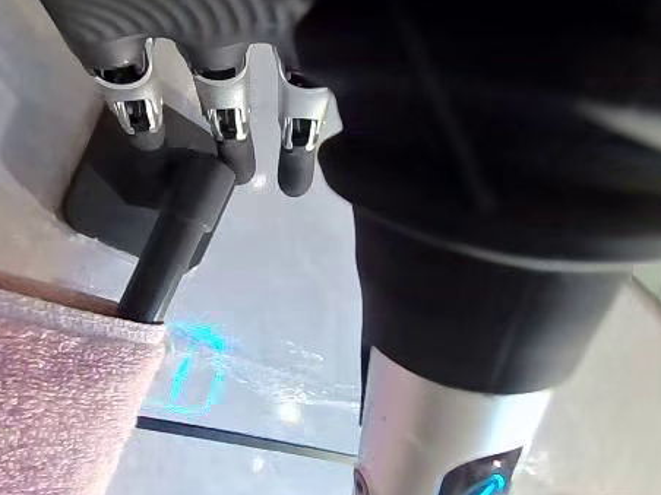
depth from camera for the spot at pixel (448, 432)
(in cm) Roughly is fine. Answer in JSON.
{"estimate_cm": 8}

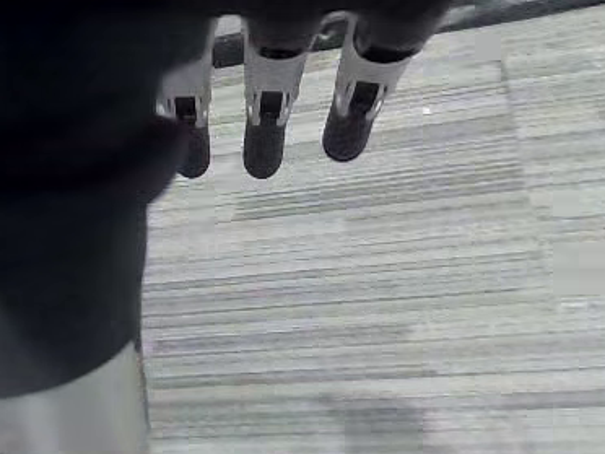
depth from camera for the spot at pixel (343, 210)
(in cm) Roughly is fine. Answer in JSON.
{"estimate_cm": 70}

